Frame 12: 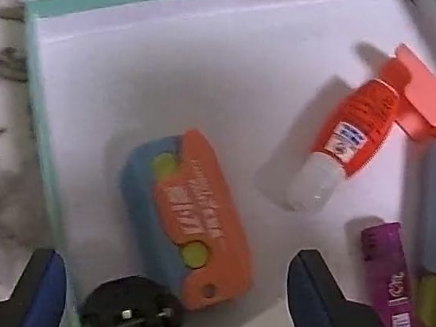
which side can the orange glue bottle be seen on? right
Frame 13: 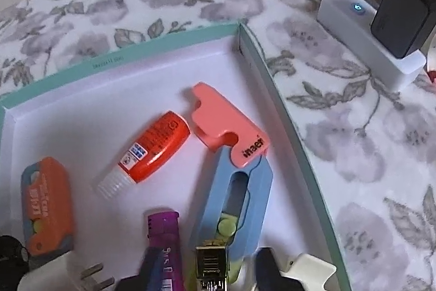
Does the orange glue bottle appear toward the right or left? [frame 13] left
